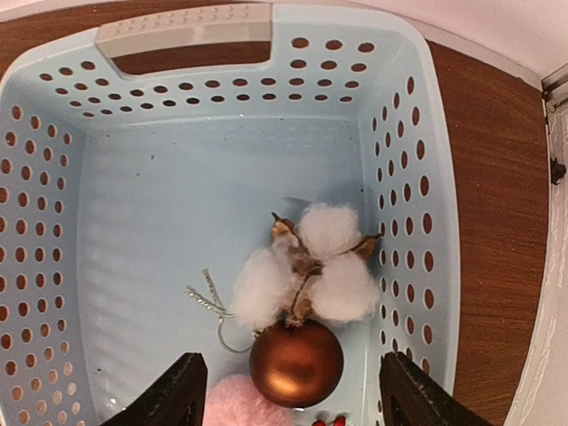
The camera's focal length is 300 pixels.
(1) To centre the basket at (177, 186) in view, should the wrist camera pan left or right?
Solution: Left
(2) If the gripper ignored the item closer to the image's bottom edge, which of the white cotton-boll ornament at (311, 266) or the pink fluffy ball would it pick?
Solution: The white cotton-boll ornament
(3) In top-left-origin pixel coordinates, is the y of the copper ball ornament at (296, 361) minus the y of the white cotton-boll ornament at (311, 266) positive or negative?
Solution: Positive
